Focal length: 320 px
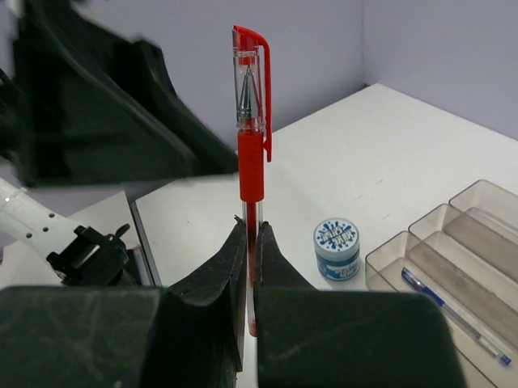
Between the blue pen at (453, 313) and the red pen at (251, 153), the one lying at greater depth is the blue pen.
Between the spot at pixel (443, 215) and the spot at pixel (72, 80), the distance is 487 millimeters.
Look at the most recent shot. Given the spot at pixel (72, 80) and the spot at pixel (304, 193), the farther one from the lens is the spot at pixel (304, 193).
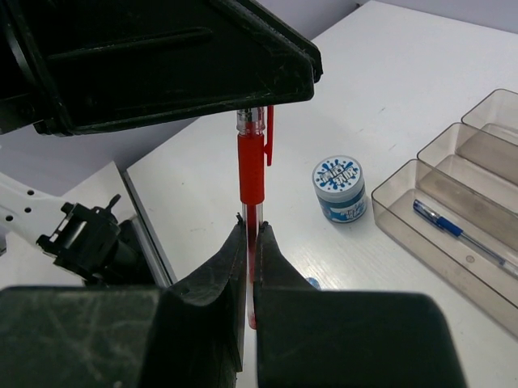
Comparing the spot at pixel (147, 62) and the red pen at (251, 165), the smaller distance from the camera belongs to the spot at pixel (147, 62).
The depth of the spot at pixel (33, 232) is 372 millimeters.
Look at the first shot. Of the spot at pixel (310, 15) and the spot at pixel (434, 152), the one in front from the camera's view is the spot at pixel (434, 152).
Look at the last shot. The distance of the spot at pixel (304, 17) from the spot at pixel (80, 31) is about 771 millimeters.
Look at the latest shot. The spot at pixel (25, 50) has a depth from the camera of 93 millimeters.
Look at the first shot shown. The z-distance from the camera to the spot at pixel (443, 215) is 470 millimeters.
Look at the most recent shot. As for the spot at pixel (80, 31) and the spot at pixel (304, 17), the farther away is the spot at pixel (304, 17).
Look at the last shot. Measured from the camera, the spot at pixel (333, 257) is 412 millimeters away.
